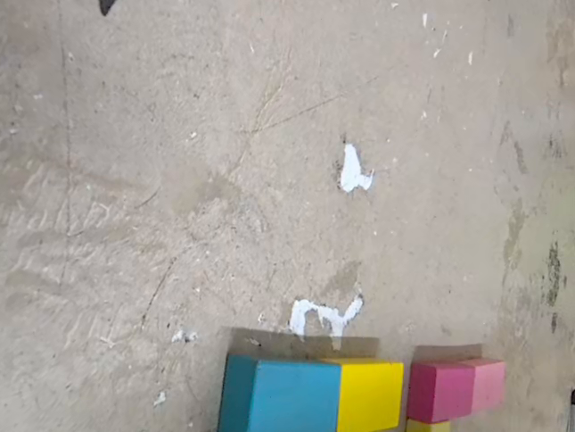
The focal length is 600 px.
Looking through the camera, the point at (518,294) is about 515 mm away.
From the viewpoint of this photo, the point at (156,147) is 188 mm away.
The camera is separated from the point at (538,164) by 553 mm.
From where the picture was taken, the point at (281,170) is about 244 mm away.
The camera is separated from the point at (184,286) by 199 mm.
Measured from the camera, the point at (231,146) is 218 mm away.
